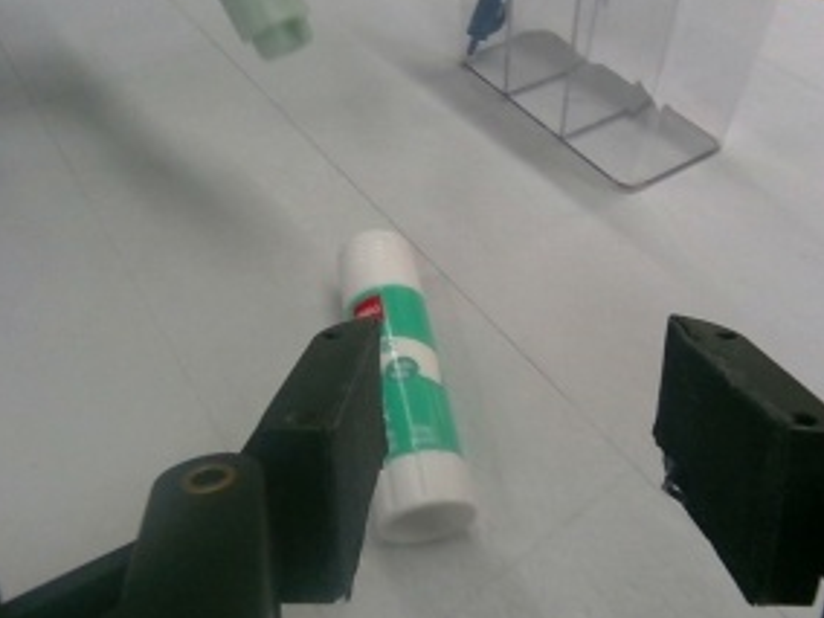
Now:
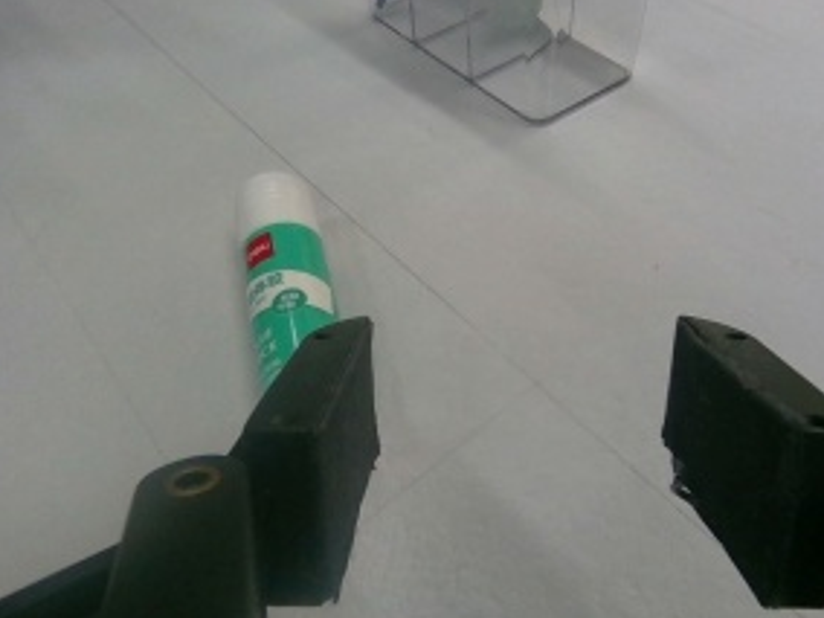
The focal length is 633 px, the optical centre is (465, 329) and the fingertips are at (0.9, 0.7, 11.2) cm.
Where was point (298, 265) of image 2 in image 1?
[409, 331]
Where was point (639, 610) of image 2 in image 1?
out of view
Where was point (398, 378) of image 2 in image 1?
[499, 452]
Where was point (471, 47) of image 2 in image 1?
[563, 105]
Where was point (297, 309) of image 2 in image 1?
[410, 378]
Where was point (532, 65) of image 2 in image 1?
[624, 128]
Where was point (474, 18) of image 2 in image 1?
[566, 75]
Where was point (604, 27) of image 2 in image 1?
[695, 94]
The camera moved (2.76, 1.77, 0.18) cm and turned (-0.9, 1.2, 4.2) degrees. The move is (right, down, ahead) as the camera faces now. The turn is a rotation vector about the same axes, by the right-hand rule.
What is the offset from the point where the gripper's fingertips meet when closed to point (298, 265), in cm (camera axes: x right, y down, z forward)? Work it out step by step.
Match in image 1: (409, 331)
Lens distortion: small
Without the rotation = (409, 331) rotated by (0.9, -1.2, -4.2) degrees = (396, 326)
Disparity in x = 396 - 298 = 98 px
Pixels from centre = 396 - 465 = -69 px
Depth = (focal length * move right - pixels from centre * move ahead) / disparity = (633 * 2.76 - (-69) * 0.18) / 98 = (1747.08 - (-12.42)) / 98 = 1759.5 / 98 = 18.0 cm
Right of the camera = (x - centre x) * depth / focal length = (298 - 465) * 18.0 / 633 = -4.7 cm
Down from the camera = (y - centre y) * depth / focal length = (265 - 329) * 18.0 / 633 = -1.8 cm
Offset = (right, down, depth) - fingertips = (-4.7, -1.8, 18.0) - (0.9, 0.7, 11.2) = (-5.6, -2.5, 6.8) cm
Between the fingers? no
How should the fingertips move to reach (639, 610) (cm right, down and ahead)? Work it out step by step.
Match in image 1: out of view, so can't triangulate
Depth ~ 14.5 cm
Right of the camera = (x - centre x) * depth / focal length = (639 - 465) * 14.5 / 633 = 4.0 cm
Down from the camera = (y - centre y) * depth / focal length = (610 - 329) * 14.5 / 633 = 6.4 cm
Offset = (right, down, depth) - fingertips = (4.0, 6.4, 14.5) - (0.9, 0.7, 11.2) = (3.1, 5.7, 3.3) cm
Between the fingers? no
